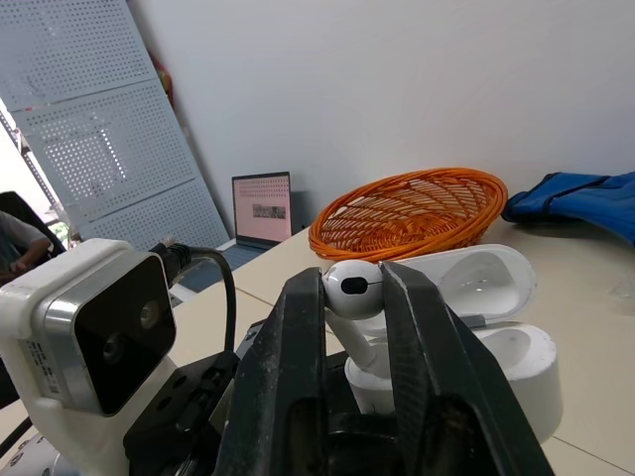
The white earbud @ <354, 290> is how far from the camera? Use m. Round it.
0.09 metres.
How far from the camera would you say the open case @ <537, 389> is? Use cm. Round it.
9 centimetres.
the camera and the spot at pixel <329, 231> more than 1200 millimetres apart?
No.
